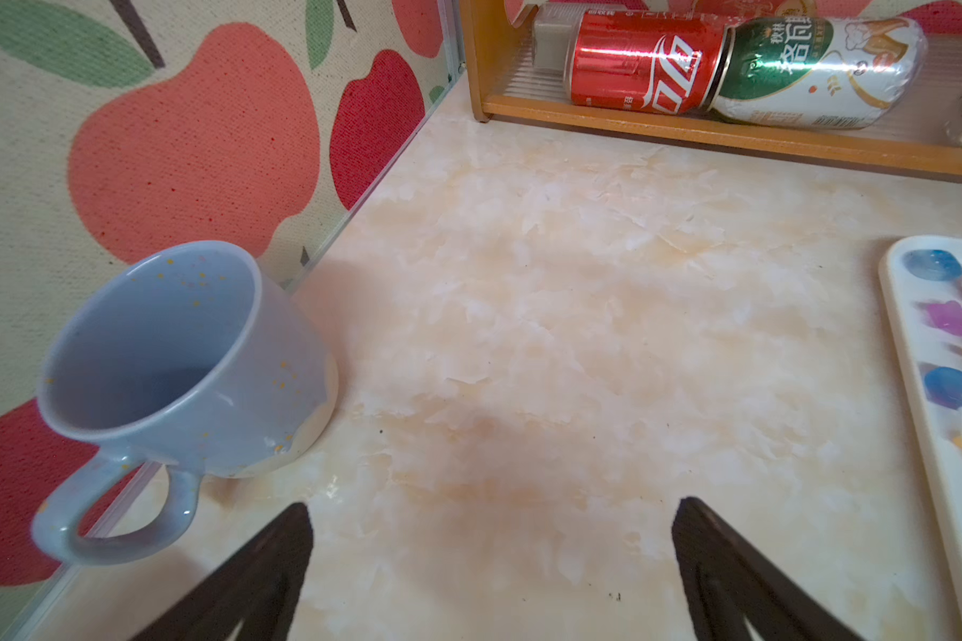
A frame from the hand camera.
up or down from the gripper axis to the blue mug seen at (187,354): Down
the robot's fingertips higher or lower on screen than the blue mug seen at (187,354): Lower
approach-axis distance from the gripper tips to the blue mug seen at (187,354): 109 mm
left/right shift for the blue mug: Left by 169 mm
